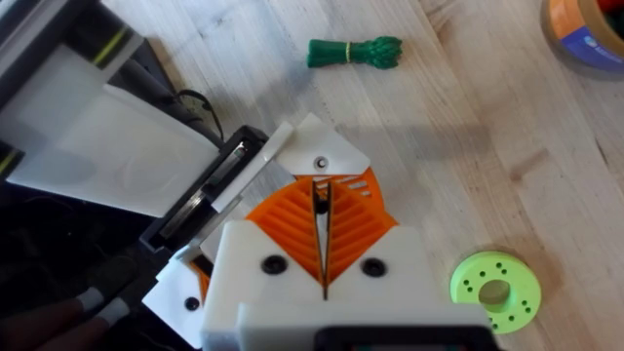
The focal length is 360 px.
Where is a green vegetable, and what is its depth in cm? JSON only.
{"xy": [356, 51], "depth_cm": 37.3}
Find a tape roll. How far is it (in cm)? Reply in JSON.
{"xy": [585, 28], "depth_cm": 28.8}
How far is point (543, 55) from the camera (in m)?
0.364
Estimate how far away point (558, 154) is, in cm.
37.3
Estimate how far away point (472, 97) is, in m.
0.378
